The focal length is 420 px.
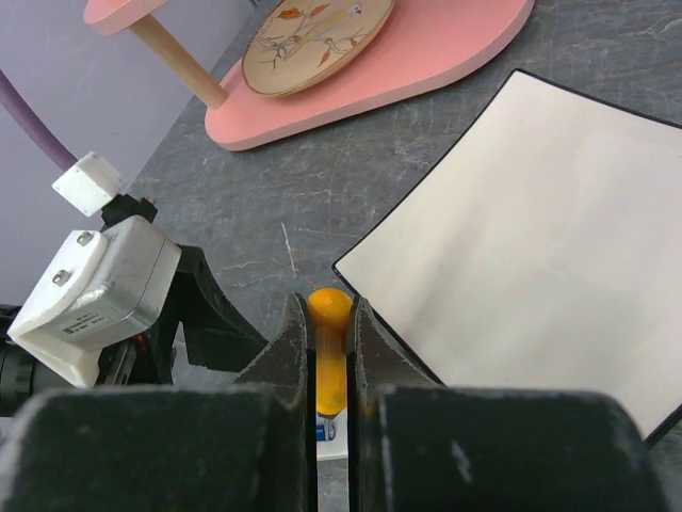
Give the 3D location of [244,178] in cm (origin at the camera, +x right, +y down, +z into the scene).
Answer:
(-11.0, -9.0, 48.3)

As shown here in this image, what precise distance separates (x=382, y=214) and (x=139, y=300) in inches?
9.41

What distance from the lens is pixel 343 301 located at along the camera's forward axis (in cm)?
13.8

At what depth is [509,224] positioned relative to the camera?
0.928 ft

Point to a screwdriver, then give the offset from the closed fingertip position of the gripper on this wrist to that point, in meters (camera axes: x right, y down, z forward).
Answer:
(330, 357), offset (-0.001, 0.018, -0.002)

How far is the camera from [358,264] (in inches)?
12.63

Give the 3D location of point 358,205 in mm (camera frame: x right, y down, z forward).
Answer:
(17, -46, 375)

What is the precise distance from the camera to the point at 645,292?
0.226m

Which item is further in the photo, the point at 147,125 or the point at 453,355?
the point at 147,125

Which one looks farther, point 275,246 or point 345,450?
point 275,246

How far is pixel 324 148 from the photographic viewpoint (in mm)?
433

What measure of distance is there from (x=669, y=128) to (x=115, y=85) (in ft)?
2.258

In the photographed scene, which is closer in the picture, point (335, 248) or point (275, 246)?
point (335, 248)

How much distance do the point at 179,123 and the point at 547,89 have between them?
1.730ft

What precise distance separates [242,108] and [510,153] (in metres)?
0.329

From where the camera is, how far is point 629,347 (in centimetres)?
21.8

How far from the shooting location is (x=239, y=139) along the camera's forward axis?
0.473 m

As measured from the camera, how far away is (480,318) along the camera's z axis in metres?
0.266
